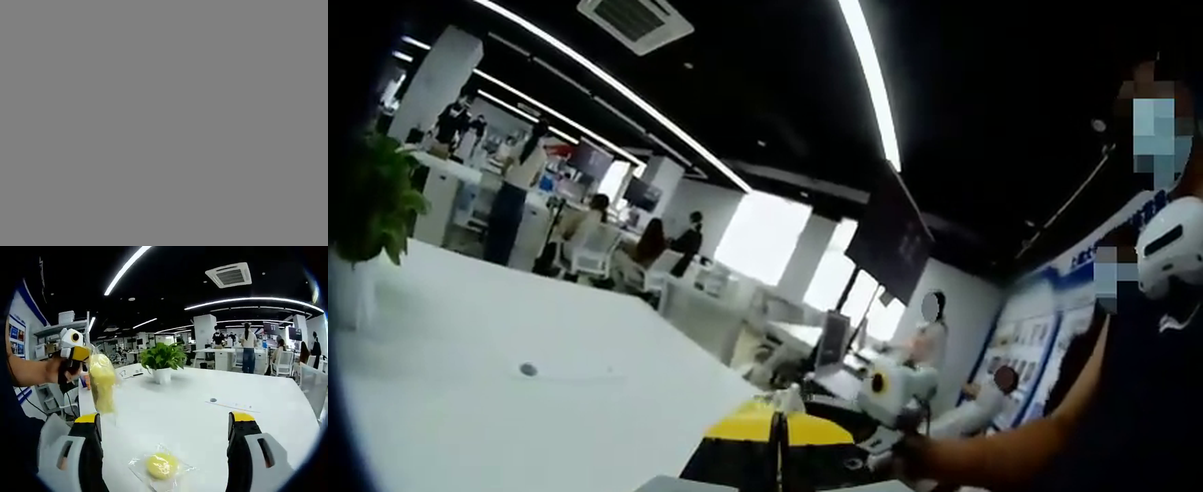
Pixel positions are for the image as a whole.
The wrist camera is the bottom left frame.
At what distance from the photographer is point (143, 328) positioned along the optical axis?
5.733 m

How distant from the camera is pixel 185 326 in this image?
18.725 feet

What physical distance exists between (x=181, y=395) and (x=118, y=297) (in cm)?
347.0

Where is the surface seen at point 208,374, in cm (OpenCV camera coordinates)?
(41.2, 6.5, 95.1)

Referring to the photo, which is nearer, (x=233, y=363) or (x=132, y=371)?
(x=132, y=371)

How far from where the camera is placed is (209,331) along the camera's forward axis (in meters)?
5.056

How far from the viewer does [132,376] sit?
1.123m

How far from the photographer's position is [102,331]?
5.035 metres

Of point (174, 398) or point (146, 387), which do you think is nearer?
point (174, 398)

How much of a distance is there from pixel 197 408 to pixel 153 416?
0.691 ft

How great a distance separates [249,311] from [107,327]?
7547mm

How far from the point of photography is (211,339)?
197.91 inches

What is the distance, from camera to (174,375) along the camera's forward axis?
103.4cm

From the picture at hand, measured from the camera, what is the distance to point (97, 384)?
130mm

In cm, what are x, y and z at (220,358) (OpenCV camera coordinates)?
(163.6, -25.0, 289.7)

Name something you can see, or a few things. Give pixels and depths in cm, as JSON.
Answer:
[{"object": "bagged yellow block", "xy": [102, 381], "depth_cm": 13.3}, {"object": "white table", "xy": [205, 415], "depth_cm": 41.3}]

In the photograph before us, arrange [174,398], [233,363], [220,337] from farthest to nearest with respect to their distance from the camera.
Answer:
[220,337], [233,363], [174,398]

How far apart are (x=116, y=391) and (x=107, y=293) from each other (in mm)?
2778
